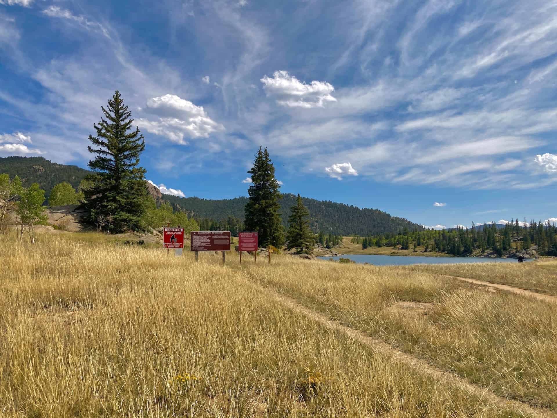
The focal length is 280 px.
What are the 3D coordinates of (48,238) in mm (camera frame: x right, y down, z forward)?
(-12355, 1563, 15164)

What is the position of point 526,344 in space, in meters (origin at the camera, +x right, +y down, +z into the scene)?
(4.72, 2.59, 5.39)

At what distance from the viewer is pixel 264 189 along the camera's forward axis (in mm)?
40969

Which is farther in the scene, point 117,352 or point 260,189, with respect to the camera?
point 260,189

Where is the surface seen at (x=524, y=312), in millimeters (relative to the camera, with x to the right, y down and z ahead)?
(6513, 2733, 7477)

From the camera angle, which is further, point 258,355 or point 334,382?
point 258,355

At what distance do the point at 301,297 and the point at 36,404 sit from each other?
24.0 ft

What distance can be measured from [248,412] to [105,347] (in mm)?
2660

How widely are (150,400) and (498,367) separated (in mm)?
5170

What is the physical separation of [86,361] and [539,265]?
3759 cm

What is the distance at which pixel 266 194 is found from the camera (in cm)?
4097

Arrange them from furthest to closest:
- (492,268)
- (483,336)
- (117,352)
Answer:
(492,268), (483,336), (117,352)

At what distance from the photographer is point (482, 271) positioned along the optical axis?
20359mm

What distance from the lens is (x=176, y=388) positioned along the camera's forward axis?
324 cm

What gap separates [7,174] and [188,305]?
65.1 meters

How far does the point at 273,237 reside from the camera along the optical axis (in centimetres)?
3988

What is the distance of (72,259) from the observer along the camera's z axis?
10.5 m

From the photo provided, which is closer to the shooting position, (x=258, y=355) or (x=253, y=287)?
(x=258, y=355)

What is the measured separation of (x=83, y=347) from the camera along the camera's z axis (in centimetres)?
413

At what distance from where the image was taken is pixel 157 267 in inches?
441

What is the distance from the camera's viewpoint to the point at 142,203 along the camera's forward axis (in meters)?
29.0

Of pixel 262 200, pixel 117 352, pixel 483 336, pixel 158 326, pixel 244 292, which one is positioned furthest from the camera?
pixel 262 200

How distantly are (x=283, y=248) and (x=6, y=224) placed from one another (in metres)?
37.6
